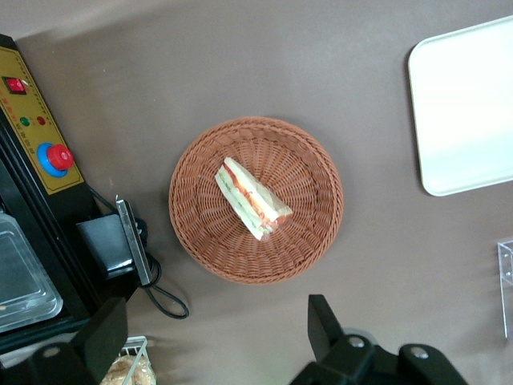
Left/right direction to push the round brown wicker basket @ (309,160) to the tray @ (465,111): right.
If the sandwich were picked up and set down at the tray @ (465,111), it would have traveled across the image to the right.
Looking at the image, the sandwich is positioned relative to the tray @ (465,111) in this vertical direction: down.
